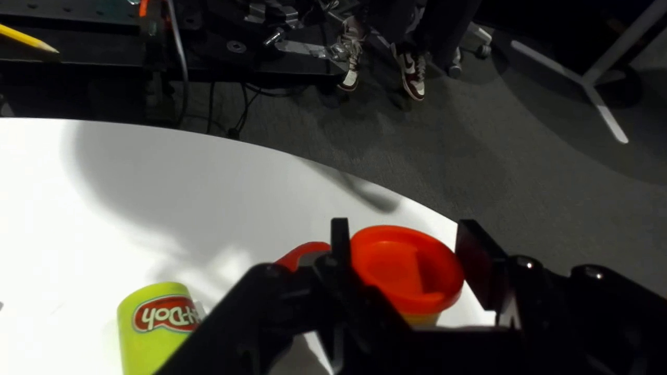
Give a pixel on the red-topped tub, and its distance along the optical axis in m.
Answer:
[404,268], 0.163 m

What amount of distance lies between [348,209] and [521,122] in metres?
1.892

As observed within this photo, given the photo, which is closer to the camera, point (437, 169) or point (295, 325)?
point (295, 325)

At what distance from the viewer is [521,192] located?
1596mm

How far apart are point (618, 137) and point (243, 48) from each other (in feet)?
7.841

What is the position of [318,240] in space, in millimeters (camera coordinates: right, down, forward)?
(-13, 38, 286)

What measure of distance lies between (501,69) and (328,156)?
140.1 cm

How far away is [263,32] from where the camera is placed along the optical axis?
404 millimetres

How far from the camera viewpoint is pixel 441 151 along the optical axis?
1603 mm

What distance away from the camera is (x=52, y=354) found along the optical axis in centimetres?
20.3

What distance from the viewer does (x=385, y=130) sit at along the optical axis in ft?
5.167

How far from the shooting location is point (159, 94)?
0.361 metres

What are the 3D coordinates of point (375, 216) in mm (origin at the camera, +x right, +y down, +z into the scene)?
(32, 22, 314)

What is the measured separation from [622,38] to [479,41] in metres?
1.016

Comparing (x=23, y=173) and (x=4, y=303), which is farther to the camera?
(x=23, y=173)

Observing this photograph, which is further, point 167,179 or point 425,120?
point 425,120

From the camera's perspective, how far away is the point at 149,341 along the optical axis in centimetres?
18.2

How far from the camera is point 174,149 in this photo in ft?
0.983
